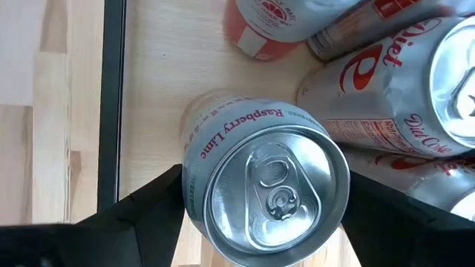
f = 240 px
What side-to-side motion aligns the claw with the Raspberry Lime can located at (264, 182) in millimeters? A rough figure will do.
3 mm to the left
